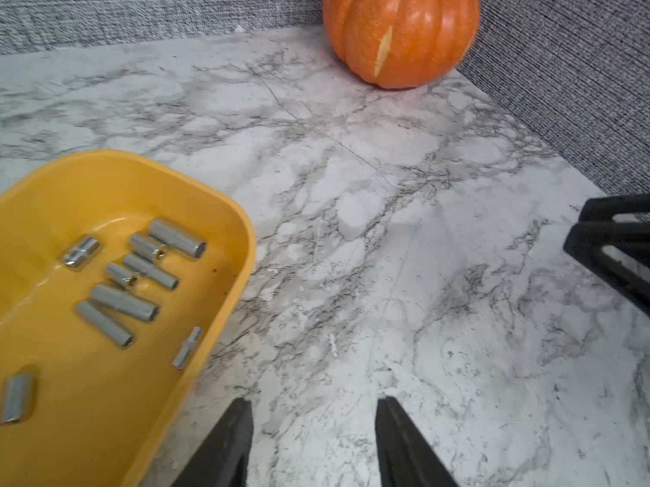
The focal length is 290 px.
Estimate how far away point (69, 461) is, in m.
0.169
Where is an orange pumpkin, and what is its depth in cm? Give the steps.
Position in the image: (401, 30)
Endpoints: (328, 36), (474, 36)
Size in the image = 474 - 328 = 146 px
Physical size ≈ 18.8 cm
Distance from the camera = focal length · physical size / size in the image = 290 · 18.8 / 146 = 37.3 cm
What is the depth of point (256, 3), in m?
0.440
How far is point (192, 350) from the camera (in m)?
0.198
